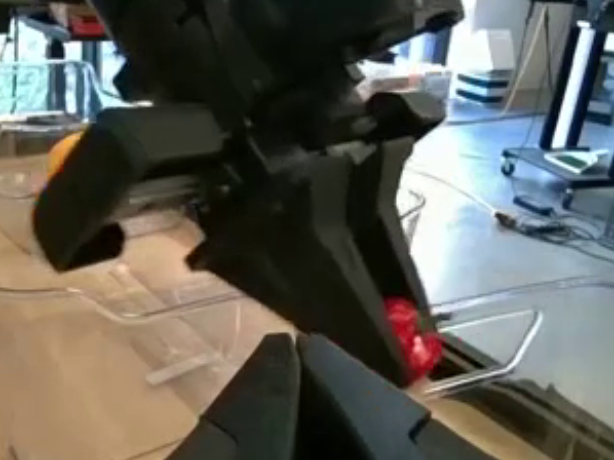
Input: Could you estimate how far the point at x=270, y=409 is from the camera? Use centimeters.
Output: 7.5 centimeters, roughly.
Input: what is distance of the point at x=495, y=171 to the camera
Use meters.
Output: Somewhere near 4.113 meters.
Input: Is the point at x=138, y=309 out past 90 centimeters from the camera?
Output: nope
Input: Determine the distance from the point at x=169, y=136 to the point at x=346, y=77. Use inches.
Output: I get 3.5 inches.
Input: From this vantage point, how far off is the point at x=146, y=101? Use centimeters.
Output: 23.4 centimeters, roughly.
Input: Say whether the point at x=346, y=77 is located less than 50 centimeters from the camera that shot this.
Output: yep
